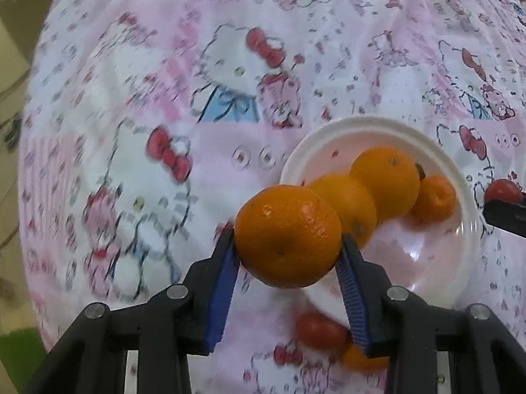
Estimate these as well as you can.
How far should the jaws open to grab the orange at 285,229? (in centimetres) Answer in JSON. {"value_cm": 3.9}
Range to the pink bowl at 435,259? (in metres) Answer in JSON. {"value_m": 0.234}
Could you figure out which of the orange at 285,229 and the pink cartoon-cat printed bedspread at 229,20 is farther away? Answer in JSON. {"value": "pink cartoon-cat printed bedspread"}
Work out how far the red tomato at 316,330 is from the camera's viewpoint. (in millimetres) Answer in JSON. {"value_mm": 177}
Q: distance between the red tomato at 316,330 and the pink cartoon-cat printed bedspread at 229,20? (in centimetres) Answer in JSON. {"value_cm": 32.0}
